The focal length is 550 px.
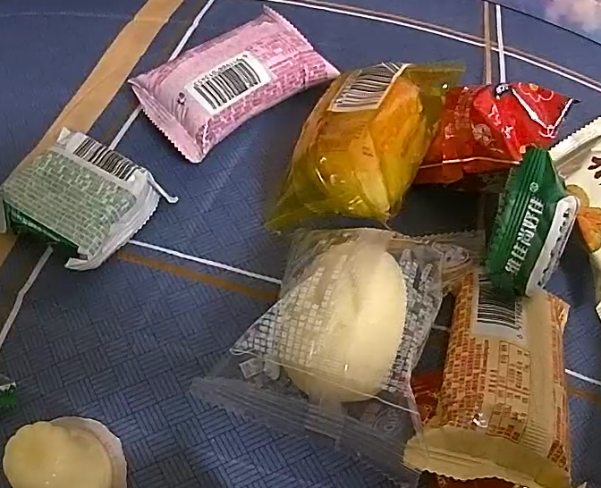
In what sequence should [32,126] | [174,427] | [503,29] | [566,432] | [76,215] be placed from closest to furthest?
[566,432], [174,427], [76,215], [32,126], [503,29]

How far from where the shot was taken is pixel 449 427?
0.146 m

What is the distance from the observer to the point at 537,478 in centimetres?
13.8

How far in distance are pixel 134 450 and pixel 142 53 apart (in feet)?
0.732

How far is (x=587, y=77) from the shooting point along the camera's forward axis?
0.306 meters

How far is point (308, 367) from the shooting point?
153 mm

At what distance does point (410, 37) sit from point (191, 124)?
15.7 centimetres

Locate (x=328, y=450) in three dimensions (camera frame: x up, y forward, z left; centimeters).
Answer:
(-6.7, 17.2, -1.1)

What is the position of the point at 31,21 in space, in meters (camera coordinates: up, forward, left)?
(0.164, 0.327, 0.173)

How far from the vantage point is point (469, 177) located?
21.8 centimetres

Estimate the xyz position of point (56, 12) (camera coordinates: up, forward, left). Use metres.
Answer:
(0.168, 0.330, 0.155)

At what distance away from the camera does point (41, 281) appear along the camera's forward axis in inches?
8.03

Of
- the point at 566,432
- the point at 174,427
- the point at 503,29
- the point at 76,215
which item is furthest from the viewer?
the point at 503,29

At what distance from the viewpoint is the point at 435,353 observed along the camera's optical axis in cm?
18.6

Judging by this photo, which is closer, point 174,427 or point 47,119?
point 174,427

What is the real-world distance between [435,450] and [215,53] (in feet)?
0.614

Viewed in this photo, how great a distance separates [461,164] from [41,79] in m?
0.229

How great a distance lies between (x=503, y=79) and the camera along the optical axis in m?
0.295

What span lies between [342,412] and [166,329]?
7.5 cm

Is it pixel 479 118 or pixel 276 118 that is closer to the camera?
pixel 479 118

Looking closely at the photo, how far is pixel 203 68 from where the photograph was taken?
0.765ft

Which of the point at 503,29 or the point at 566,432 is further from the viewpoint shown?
the point at 503,29

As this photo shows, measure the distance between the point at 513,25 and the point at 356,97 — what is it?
0.653ft
